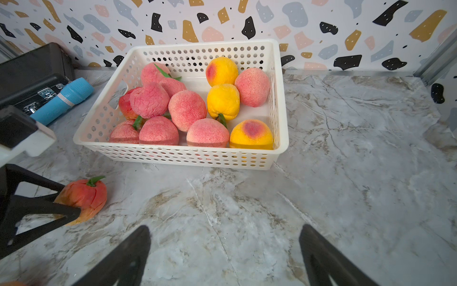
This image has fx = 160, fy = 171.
[request] Which side of the peach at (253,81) is its far side from the gripper, left or right, as the camera sees it?
[reply] right
[request] If the peach slid a bit leftward in the camera's view, would the room between it and the gripper become smaller or larger?
[reply] smaller
